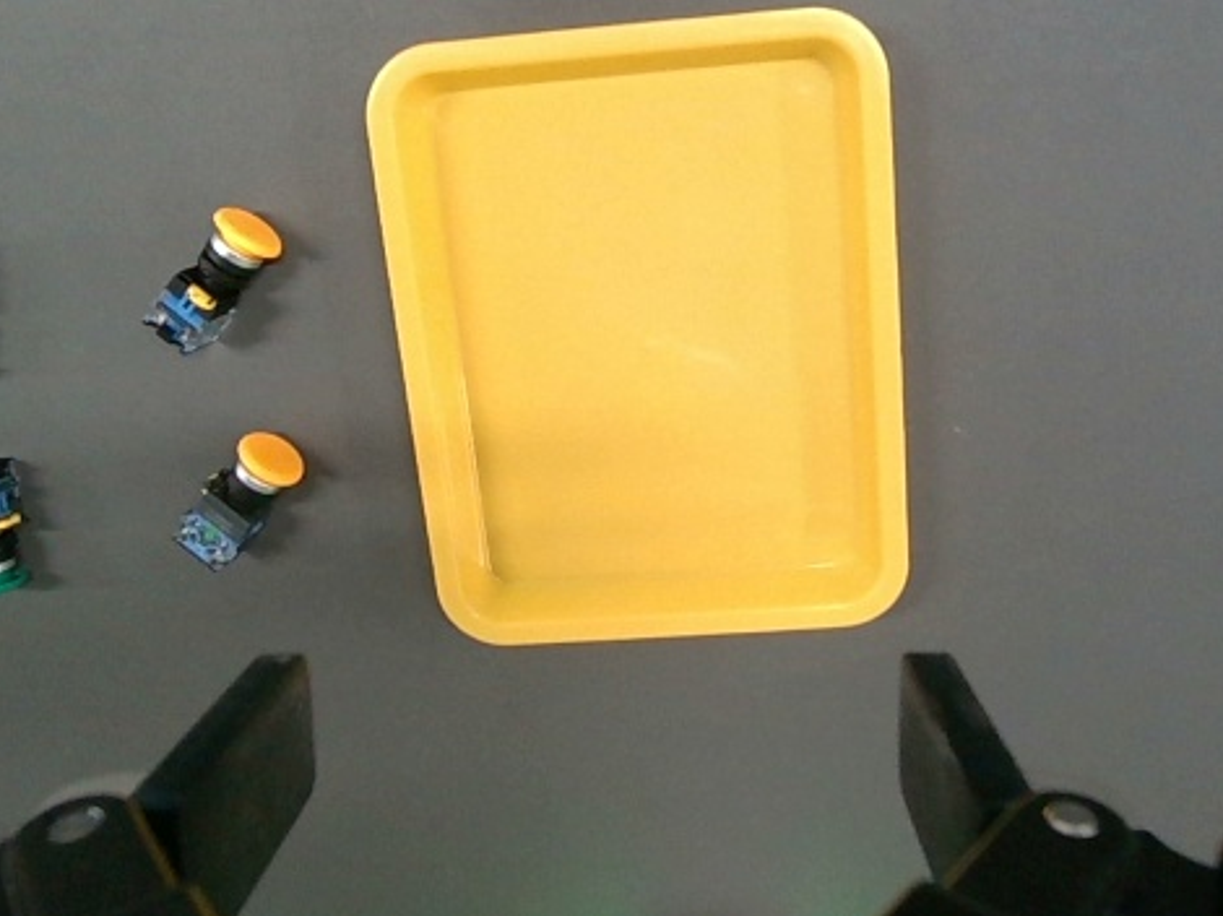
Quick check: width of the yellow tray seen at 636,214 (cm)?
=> 26.4cm wide.
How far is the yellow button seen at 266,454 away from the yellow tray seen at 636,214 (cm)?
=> Close to 25.1cm.
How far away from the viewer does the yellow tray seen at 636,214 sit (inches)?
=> About 21.5in.
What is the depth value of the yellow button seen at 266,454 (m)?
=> Approximately 0.574m.
